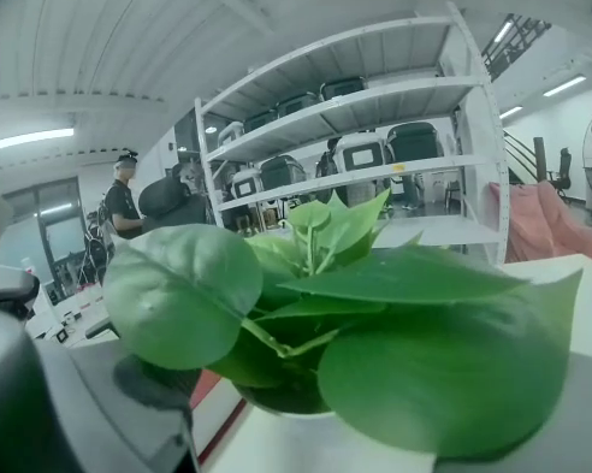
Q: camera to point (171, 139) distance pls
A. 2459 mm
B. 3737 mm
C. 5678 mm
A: B.
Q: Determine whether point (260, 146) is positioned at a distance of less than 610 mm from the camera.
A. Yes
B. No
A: B.
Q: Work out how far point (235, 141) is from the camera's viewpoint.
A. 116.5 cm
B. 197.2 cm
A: A.
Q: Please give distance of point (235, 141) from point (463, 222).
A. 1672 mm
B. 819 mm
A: A.
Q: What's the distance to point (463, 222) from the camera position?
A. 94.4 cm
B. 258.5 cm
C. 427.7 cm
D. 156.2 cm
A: A.
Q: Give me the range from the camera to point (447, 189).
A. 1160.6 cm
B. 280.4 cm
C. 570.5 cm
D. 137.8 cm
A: B.
